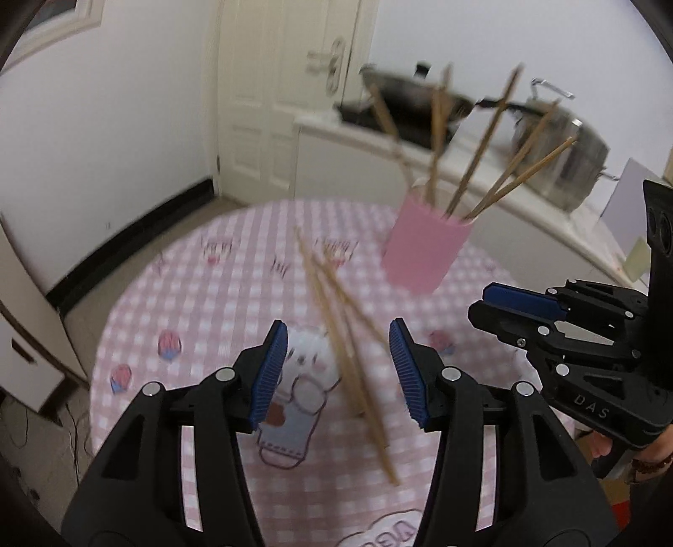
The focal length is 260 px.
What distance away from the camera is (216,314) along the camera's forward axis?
0.780 feet

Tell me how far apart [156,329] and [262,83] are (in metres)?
1.246

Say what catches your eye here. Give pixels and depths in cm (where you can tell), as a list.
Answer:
- white counter (484,168)
- tablecloth (202,320): 22.9 cm
- cooktop (418,132): 47.4 cm
- steel pot (568,164)
- pink cup (425,248): 25.4 cm
- door (278,88): 100.5 cm

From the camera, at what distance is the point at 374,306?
0.905 feet

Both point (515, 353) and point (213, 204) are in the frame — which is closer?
point (515, 353)

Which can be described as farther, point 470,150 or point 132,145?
point 132,145

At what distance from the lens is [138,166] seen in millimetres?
1042

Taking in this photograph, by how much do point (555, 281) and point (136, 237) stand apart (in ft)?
6.129

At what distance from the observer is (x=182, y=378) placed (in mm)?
182

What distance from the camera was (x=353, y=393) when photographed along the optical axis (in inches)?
7.97

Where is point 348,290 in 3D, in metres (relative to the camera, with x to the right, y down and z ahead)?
(0.011, 0.034, 0.287)

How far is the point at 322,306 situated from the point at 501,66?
36.72 inches

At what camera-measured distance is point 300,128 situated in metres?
0.545

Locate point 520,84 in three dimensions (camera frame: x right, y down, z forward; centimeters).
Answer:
(60.7, -58.7, 55.6)

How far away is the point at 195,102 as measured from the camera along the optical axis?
1157 millimetres

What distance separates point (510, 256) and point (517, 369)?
1.041 feet

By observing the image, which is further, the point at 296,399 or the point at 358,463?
the point at 296,399

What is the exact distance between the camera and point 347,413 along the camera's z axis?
0.189 meters
